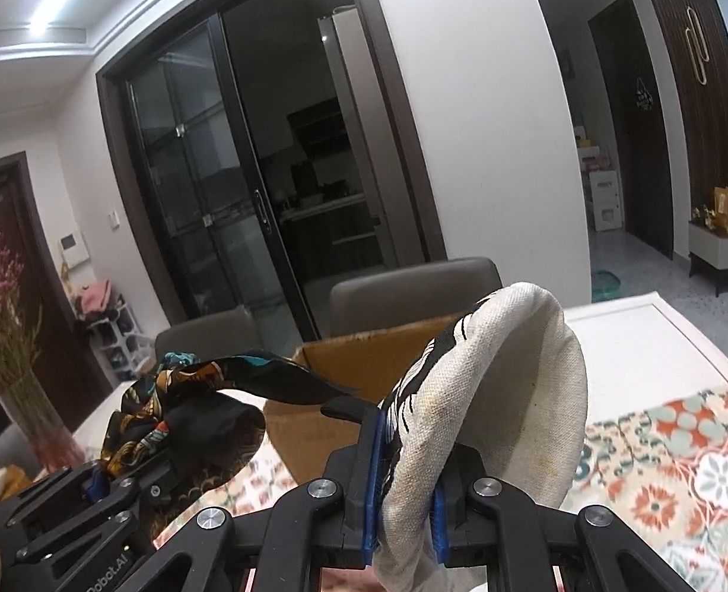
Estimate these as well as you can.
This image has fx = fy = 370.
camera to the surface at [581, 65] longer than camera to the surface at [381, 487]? Yes
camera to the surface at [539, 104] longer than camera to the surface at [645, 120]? No
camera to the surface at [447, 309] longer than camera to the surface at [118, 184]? No
